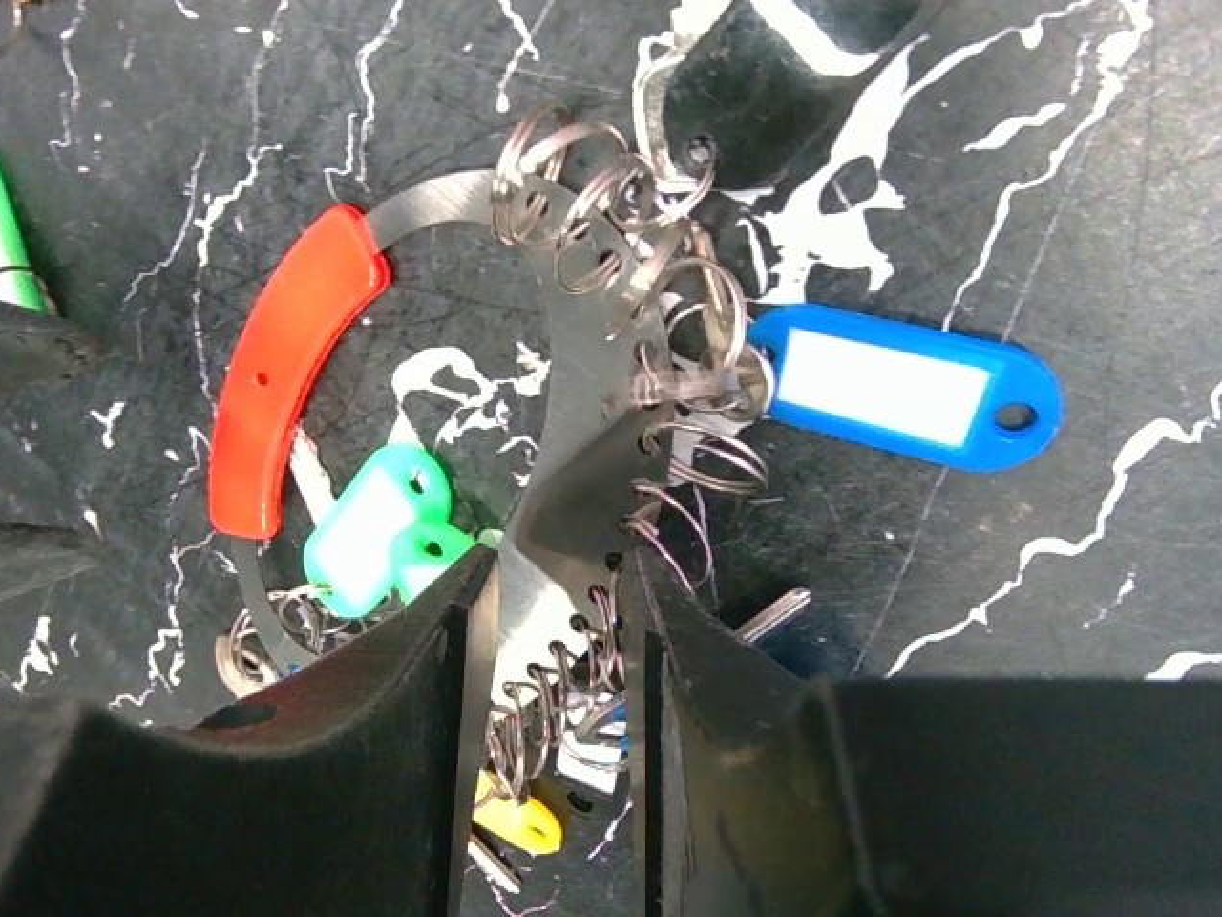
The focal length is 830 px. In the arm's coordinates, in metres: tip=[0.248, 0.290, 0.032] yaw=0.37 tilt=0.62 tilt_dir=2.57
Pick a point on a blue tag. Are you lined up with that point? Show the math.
Blue tag: pixel (904, 388)
Spot straight below the gripper: (577, 540)
Error right in the picture ≈ 0.055 m
Error up in the picture ≈ 0.036 m
Picture right, in the arm's axes = (cos(yaw), sin(yaw)) = (cos(0.37), sin(0.37)) = (0.932, 0.362)
Picture up, in the arm's axes = (-sin(yaw), cos(yaw)) = (-0.362, 0.932)
Move = error right × picture right + error up × picture up = 0.055 × (0.932, 0.362) + 0.036 × (-0.362, 0.932) = (0.038, 0.053) m
Target = tip + move = (0.248, 0.290) + (0.038, 0.053) = (0.286, 0.343) m
Length of the move = √(0.038² + 0.053²) = 0.065 m
Lined up (within 0.02 m)? 0.065 ≥ 0.02, so no
